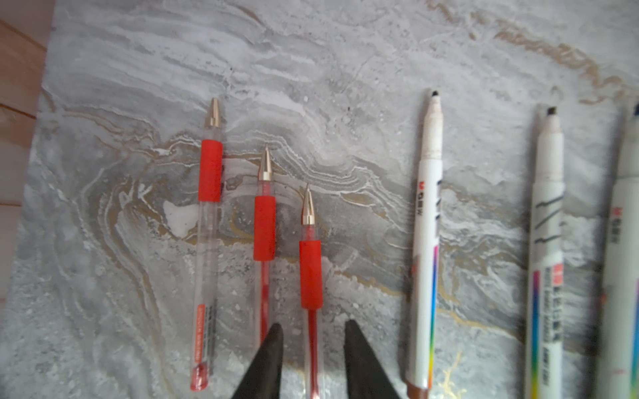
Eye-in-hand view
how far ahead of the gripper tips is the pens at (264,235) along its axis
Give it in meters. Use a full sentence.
Moving straight along its axis, the tool tip reaches the level of the pens at (264,235) after 0.030 meters.
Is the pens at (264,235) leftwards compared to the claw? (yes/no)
Yes
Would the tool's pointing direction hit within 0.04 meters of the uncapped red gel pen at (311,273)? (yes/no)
Yes
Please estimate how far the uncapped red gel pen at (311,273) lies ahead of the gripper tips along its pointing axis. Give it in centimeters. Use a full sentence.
The forward distance from the fingertips along the tool axis to the uncapped red gel pen at (311,273) is 1.8 centimeters.
